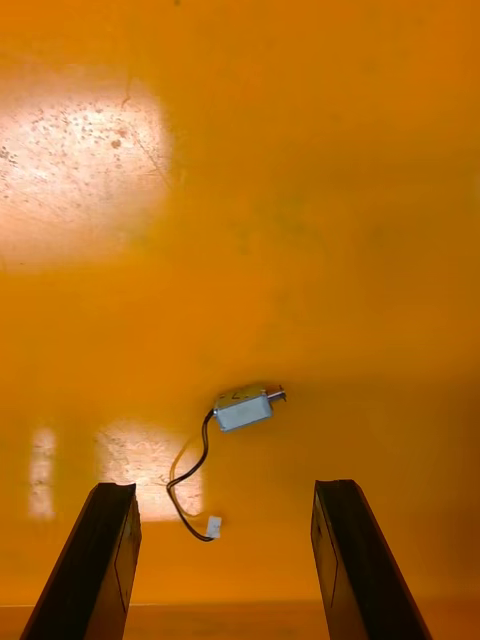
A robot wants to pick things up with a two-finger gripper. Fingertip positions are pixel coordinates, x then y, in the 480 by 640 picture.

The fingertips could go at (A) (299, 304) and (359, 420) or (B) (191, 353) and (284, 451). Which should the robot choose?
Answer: B

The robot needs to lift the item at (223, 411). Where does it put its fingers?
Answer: [[232, 364], [266, 434]]

